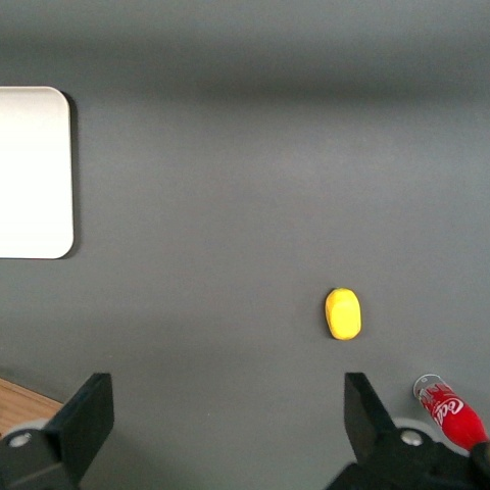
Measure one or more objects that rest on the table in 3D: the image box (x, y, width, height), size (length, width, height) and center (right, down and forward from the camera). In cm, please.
1. yellow oval object: [325, 288, 36, 52]; [7.3, 5.0, 4.2]; [14.9, 10.3, 60.3] cm

